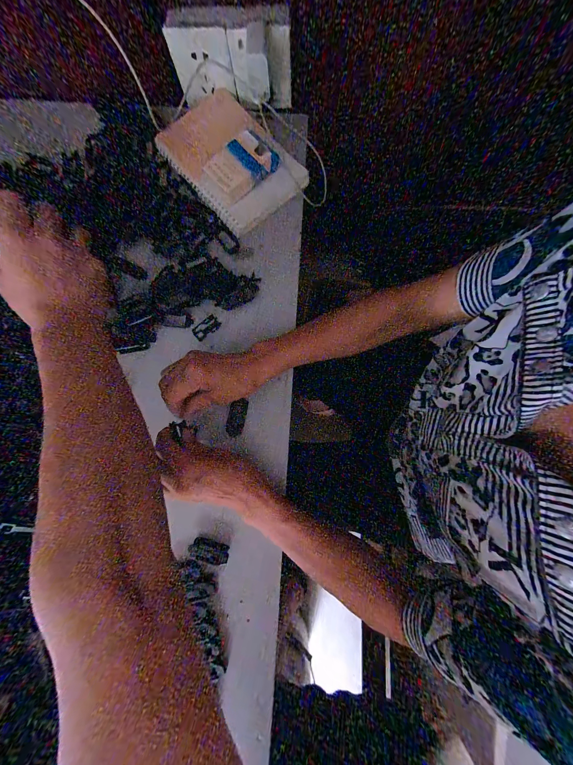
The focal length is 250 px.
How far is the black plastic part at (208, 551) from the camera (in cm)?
32.4
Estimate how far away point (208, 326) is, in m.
0.359
